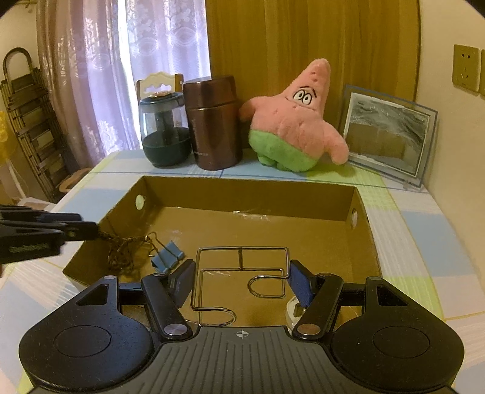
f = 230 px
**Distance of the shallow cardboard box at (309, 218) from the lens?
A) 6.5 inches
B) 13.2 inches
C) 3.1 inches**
B

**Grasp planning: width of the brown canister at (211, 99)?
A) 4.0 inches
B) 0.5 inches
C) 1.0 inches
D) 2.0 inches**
A

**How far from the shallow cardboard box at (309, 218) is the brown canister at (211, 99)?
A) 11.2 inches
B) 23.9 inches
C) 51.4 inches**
A

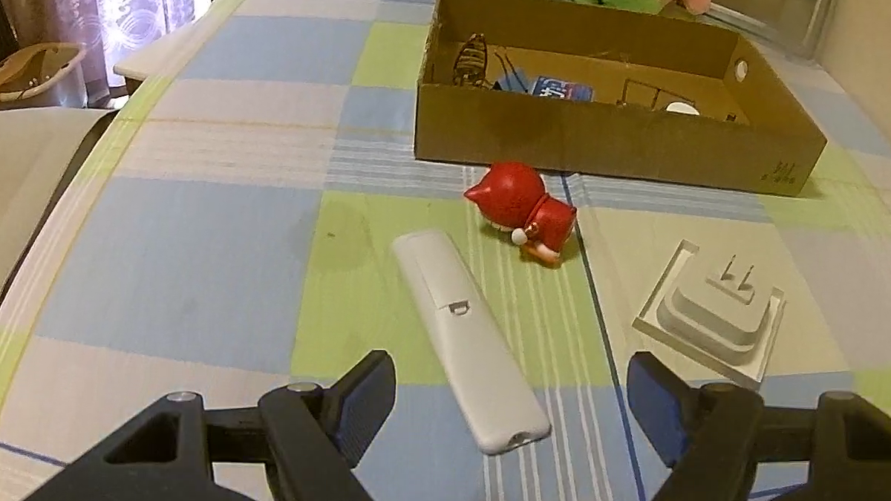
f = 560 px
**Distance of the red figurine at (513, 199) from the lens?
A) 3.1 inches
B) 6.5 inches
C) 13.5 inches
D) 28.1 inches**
C

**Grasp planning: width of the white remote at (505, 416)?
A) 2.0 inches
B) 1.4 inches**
B

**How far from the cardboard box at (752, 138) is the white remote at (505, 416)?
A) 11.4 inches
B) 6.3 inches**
A

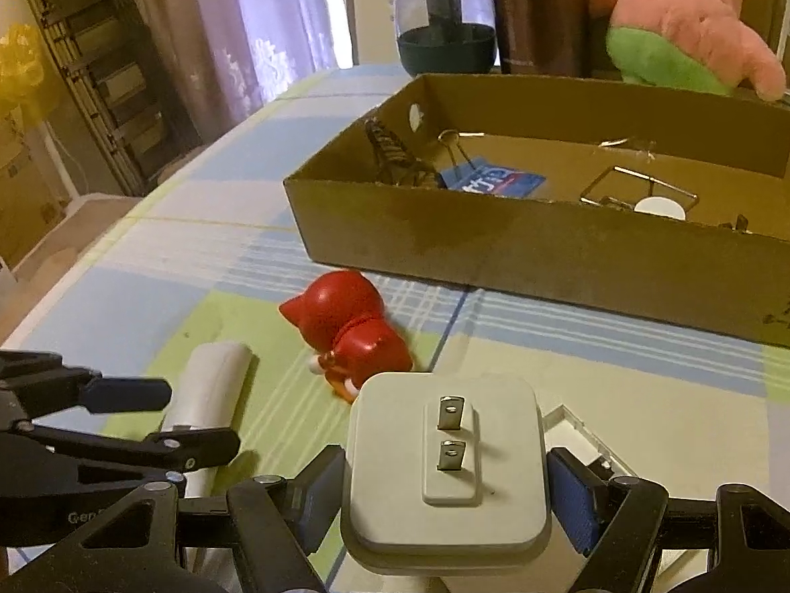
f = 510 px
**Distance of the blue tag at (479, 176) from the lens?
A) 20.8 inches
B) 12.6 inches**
B

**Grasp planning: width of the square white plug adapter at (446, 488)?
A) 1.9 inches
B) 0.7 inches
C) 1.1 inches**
A

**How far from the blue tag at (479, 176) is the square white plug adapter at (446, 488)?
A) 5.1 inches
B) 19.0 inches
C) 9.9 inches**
C

